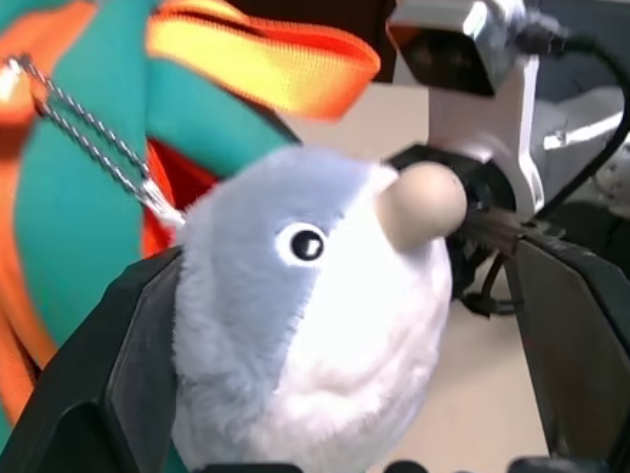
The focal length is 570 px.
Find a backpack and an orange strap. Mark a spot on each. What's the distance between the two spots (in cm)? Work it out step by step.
Backpack: at (0, 221), depth ≈ 12.7 cm
Orange strap: at (305, 70), depth ≈ 17.0 cm
Offset in the image plane ≈ 8.2 cm
Depth offset = 17.0 − 12.7 = 4.3 cm
Total distance = √(offset in the image plane² + depth offset²) = √(8.2² + 4.3²) = 9.3 cm
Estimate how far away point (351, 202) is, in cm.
11.1
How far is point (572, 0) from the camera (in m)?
1.322
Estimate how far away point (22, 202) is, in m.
0.127
